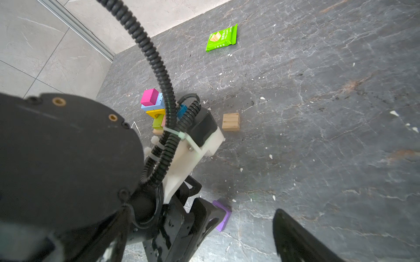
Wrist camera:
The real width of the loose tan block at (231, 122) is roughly 3.3cm.
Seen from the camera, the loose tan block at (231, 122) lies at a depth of 27.2cm.
